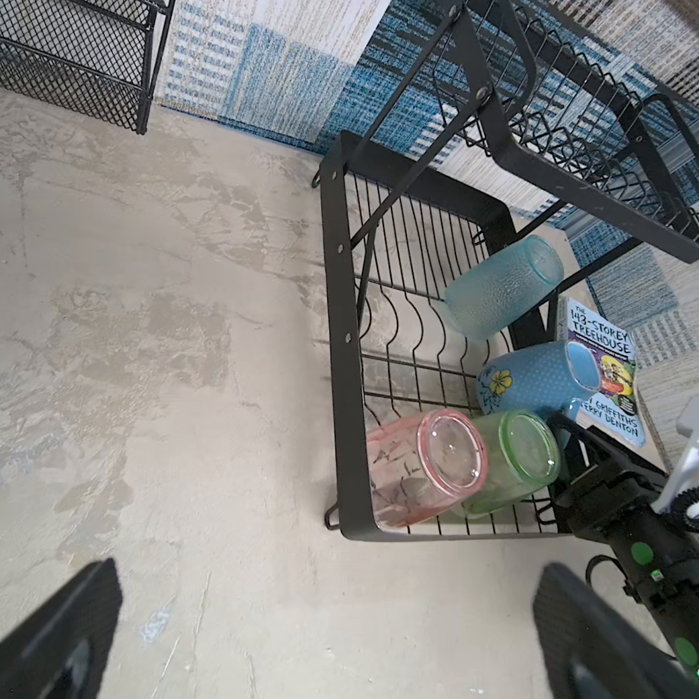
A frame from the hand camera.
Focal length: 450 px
- distance camera the blue mug @ 546,378
a. 0.45 m b. 0.79 m
- a
- How wide should I open the fingers to get around the teal tumbler @ 510,283?
a. 0.13 m b. 0.02 m c. 0.07 m d. 0.04 m
- c
- how long is the thing, the teal tumbler @ 510,283
a. 0.06 m b. 0.03 m c. 0.14 m
- c
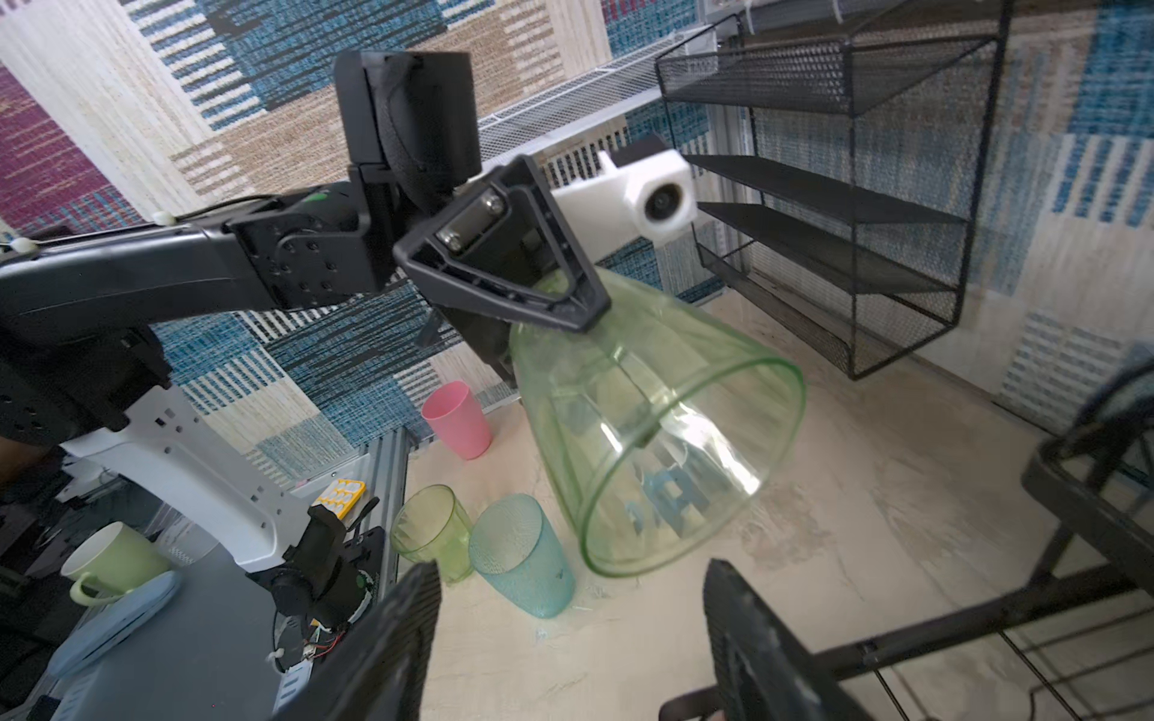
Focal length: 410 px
- distance camera the rack @ 867,161
a. 1.07 m b. 0.49 m c. 1.57 m d. 0.72 m
- b
- How wide should I open the fingers to get around the peach-pink cup?
a. 0.08 m b. 0.05 m
- a
- how long is the thing, the peach-pink cup
a. 0.06 m b. 0.49 m c. 0.24 m d. 0.12 m
- d
